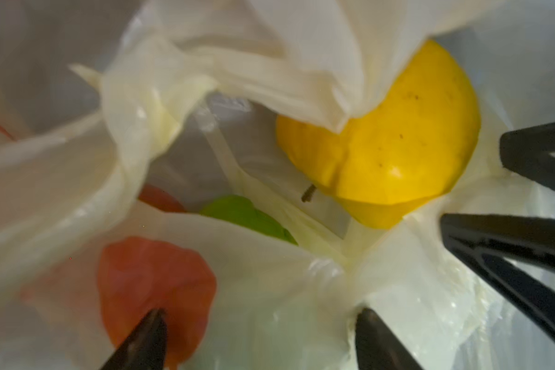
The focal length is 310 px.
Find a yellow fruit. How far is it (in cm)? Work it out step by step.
Pixel: (395, 161)
Edges: (312, 182), (476, 100)
Apparent size = √((476 − 312)² + (182 − 100)²) = 183 px
Actual size ≈ 7.2 cm
Depth = focal length × actual size / apparent size = 310 × 7.2 / 183 = 12.2 cm
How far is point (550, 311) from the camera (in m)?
0.097
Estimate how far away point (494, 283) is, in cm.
11.0
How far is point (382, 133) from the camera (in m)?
0.113
